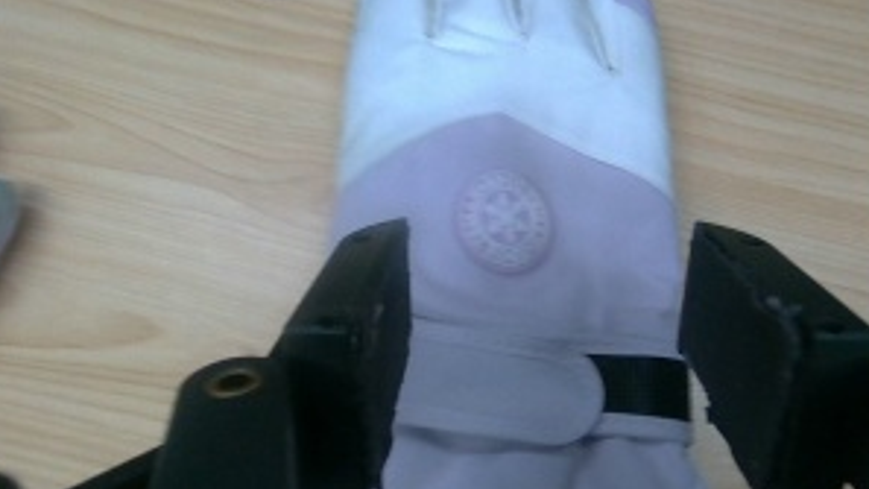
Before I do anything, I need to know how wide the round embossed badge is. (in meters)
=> From the image, the width of the round embossed badge is estimated at 0.028 meters.
